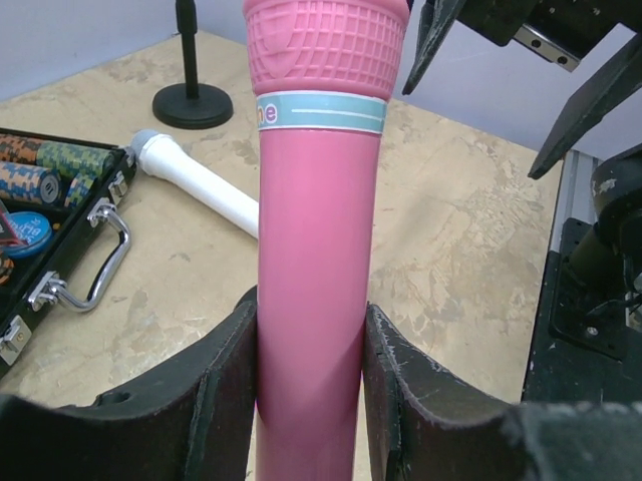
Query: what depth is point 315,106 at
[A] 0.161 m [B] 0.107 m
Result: B
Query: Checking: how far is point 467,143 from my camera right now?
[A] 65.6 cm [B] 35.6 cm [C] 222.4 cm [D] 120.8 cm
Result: A
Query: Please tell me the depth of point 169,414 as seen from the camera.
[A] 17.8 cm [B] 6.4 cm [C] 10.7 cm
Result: B
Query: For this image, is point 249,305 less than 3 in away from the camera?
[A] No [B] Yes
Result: A
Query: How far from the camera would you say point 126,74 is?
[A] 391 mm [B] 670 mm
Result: B
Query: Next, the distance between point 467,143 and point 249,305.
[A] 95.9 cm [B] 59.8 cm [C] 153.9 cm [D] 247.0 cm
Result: B
